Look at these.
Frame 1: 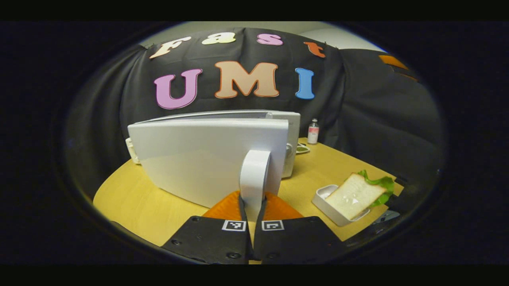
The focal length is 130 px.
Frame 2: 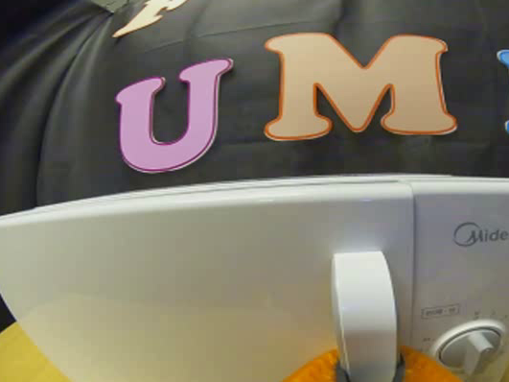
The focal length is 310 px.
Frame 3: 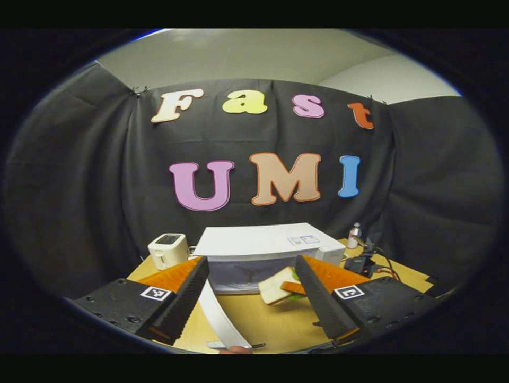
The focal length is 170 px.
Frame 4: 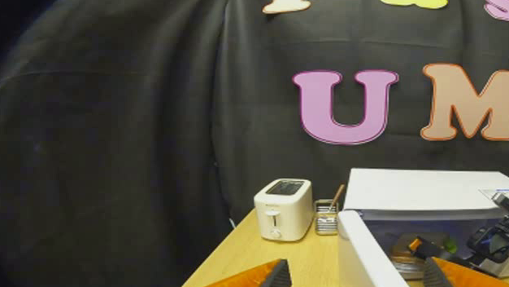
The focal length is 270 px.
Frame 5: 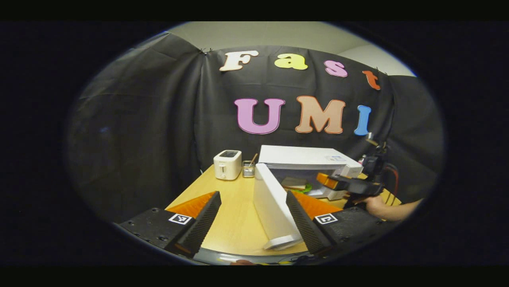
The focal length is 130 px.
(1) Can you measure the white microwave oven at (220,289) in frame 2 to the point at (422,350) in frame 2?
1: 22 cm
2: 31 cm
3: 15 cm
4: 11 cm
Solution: 4: 11 cm
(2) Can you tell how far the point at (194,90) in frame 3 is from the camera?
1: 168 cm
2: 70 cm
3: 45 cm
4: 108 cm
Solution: 2: 70 cm
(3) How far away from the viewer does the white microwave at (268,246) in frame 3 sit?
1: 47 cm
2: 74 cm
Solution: 1: 47 cm
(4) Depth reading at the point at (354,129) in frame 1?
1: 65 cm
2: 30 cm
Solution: 1: 65 cm
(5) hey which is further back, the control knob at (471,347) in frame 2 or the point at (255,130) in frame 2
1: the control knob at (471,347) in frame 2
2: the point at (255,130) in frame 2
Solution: 2: the point at (255,130) in frame 2
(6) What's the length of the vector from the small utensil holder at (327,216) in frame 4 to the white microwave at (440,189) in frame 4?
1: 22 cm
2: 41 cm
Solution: 2: 41 cm
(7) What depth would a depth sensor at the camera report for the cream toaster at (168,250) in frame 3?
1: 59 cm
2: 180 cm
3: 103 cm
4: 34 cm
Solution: 1: 59 cm
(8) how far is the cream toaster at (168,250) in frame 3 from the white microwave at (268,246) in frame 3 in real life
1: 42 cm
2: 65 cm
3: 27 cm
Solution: 1: 42 cm
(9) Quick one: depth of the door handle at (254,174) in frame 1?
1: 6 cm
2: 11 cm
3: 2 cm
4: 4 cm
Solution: 2: 11 cm
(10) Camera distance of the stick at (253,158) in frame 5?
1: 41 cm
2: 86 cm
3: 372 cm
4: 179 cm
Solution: 2: 86 cm
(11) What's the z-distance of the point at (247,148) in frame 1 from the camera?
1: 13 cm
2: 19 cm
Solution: 1: 13 cm
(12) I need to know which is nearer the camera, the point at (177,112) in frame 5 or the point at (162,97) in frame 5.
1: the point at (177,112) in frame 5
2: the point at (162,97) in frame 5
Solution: 2: the point at (162,97) in frame 5
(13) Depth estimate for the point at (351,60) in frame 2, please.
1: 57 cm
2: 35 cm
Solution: 1: 57 cm
